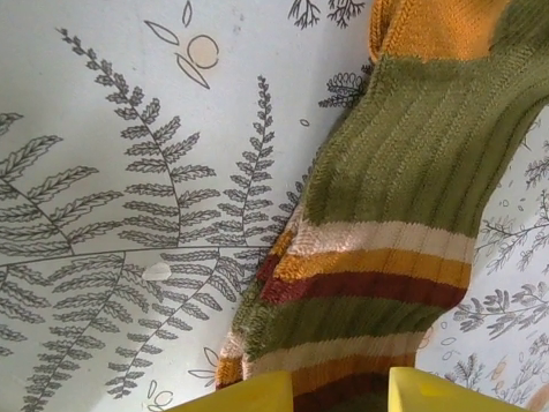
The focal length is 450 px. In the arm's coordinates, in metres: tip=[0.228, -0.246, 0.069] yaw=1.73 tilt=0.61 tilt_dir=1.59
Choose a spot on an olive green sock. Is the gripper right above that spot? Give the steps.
Olive green sock: at (423, 169)
Going straight down, the gripper lands at: (232, 266)
Error right in the image ≈ 0.065 m
Error up in the image ≈ 0.018 m
Image right, in the arm's axes = (cos(yaw), sin(yaw)) = (cos(1.73), sin(1.73)) = (-0.159, 0.987)
Image up, in the arm's axes = (-sin(yaw), cos(yaw)) = (-0.987, -0.159)
Move = error right × image right + error up × image up = 0.065 × (-0.159, 0.987) + 0.018 × (-0.987, -0.159) = (-0.028, 0.061) m
Goal = tip + move = (0.228, -0.246) + (-0.028, 0.061) = (0.200, -0.185) m
Distance to move = √((-0.028)² + 0.061²) = 0.067 m
Lined up (within 0.02 m)? 0.067 ≥ 0.02, so no
